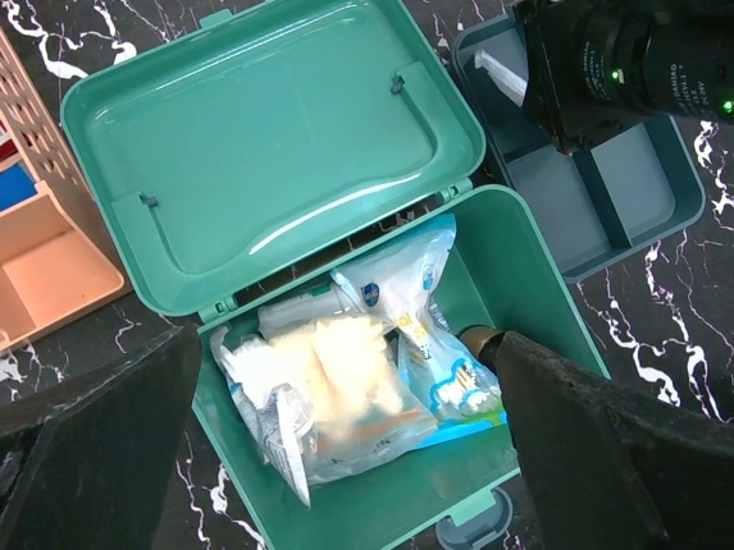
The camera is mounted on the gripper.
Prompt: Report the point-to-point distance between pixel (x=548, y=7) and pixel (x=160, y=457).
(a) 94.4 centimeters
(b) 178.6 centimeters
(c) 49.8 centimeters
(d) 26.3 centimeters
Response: d

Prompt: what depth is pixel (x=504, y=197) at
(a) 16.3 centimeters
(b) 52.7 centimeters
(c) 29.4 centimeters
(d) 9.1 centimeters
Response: c

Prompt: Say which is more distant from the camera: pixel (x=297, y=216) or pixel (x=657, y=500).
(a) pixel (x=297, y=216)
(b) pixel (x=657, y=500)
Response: a

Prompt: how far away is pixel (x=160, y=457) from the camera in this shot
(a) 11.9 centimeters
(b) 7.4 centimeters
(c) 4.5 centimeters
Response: a

